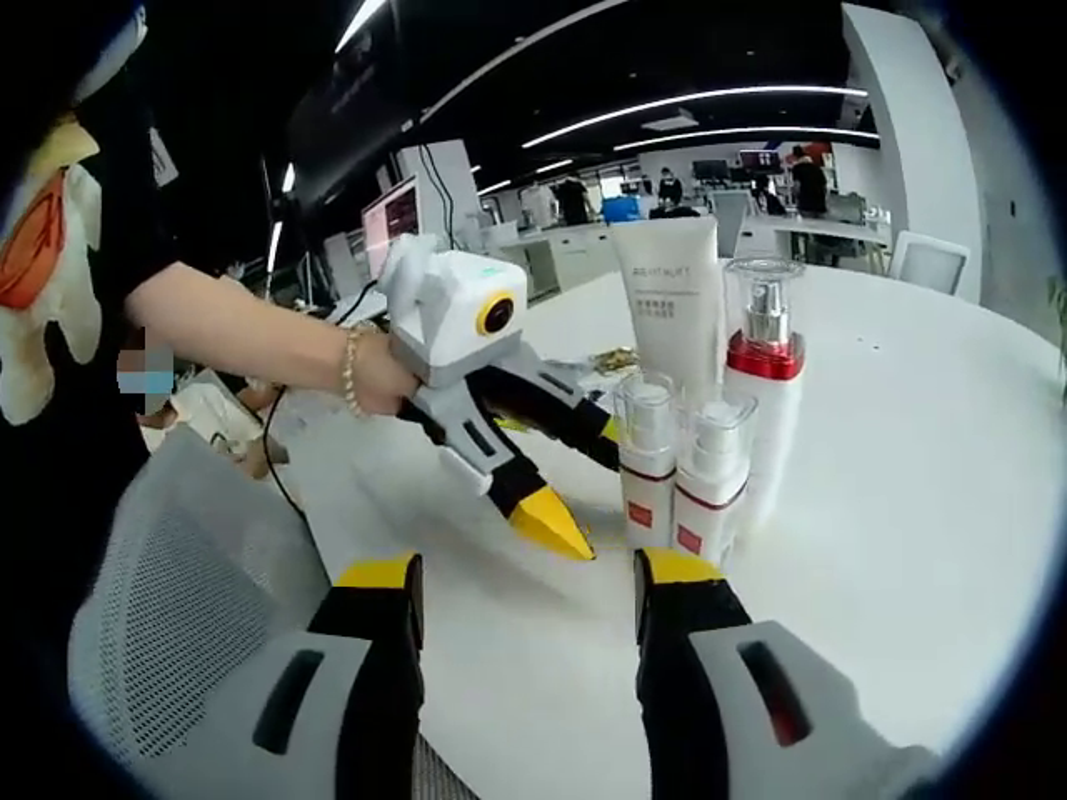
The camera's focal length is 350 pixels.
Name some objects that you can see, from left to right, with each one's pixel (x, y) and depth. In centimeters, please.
beaded bracelet: [357, 332]; 22.4 cm
computer monitor: [397, 212]; 68.1 cm
blue box: [619, 209]; 250.3 cm
white squeeze tube: [644, 400]; 14.2 cm
white squeeze tube: [671, 269]; 15.8 cm
computer monitor: [706, 170]; 396.1 cm
white squeeze tube: [716, 445]; 12.2 cm
computer monitor: [754, 160]; 326.2 cm
red and white bottle: [766, 357]; 13.2 cm

